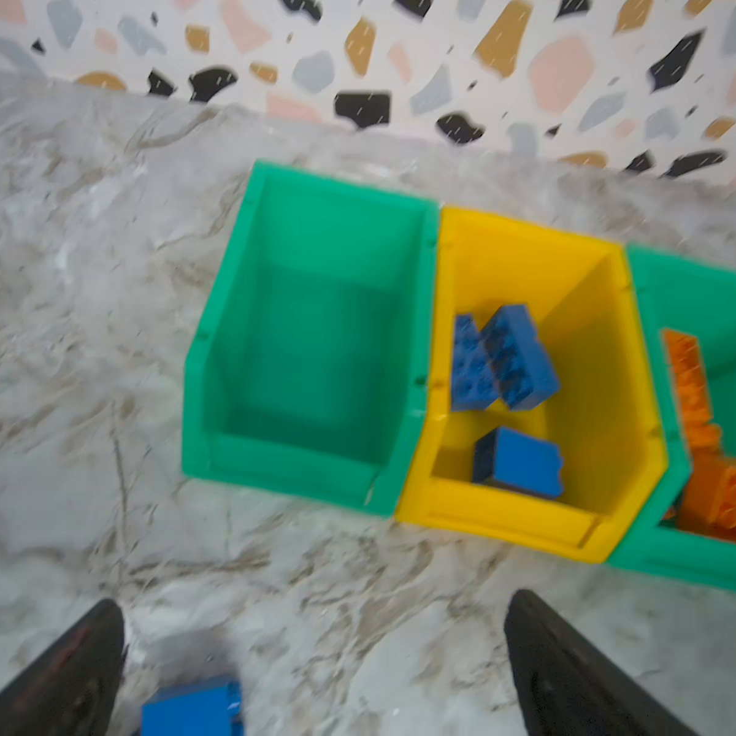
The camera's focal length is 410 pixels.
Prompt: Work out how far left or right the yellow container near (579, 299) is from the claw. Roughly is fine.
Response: 18cm to the right

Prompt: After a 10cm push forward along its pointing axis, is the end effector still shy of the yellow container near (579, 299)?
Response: yes

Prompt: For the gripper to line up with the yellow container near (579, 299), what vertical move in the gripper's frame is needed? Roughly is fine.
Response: 1cm up

